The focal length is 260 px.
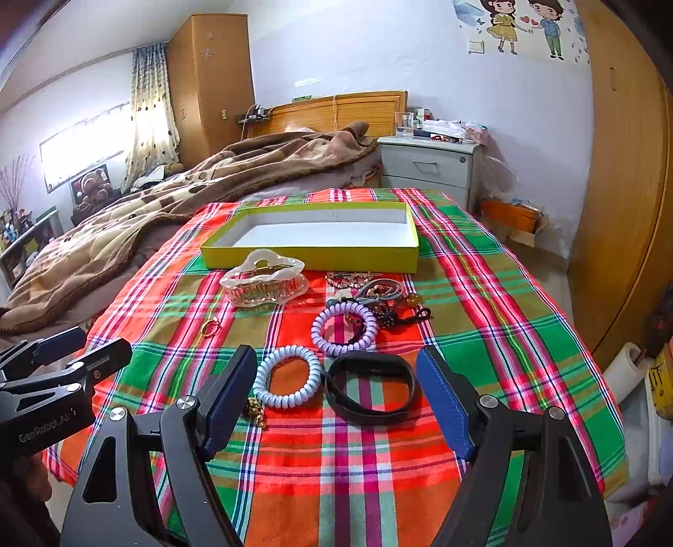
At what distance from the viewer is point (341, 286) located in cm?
27.5

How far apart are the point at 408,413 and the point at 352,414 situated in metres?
0.039

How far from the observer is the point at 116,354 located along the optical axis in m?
0.115

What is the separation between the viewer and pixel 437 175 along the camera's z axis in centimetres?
90.2

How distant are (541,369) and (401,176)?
38.94 inches

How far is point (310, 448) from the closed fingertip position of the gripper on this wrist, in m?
0.072

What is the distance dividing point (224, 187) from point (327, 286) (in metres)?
0.605

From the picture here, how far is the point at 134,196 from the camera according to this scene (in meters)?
1.195

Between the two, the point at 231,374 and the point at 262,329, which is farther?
the point at 262,329

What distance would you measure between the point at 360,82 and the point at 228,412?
5.942 ft

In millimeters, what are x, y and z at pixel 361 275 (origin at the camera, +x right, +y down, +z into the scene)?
(30, -8, 287)

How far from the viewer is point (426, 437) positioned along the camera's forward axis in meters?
0.138

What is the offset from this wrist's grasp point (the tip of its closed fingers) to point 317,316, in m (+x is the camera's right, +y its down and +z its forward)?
(-0.017, -0.005, 0.112)

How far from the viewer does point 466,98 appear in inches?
38.71

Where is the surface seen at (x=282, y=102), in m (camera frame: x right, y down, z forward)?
(-0.425, -1.465, 1.715)

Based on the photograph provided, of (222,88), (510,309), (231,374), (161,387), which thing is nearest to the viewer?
(231,374)

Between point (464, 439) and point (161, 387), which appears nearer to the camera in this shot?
point (464, 439)

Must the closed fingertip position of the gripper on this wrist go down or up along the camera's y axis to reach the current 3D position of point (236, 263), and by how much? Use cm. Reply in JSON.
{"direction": "up", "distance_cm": 6.1}

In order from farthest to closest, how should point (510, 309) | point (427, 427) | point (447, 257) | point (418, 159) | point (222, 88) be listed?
point (222, 88) → point (418, 159) → point (447, 257) → point (510, 309) → point (427, 427)

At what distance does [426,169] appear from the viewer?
3.005 feet

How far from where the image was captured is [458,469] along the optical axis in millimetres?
115

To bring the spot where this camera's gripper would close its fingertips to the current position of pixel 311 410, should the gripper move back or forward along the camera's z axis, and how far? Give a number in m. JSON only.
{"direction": "forward", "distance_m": 0.035}

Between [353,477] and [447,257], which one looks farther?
[447,257]

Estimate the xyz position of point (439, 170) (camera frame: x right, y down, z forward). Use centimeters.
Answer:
(40.8, -43.8, 88.5)

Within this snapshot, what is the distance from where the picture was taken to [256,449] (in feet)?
0.457

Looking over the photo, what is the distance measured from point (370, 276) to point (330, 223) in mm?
164

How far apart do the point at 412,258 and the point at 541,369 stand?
0.583 feet
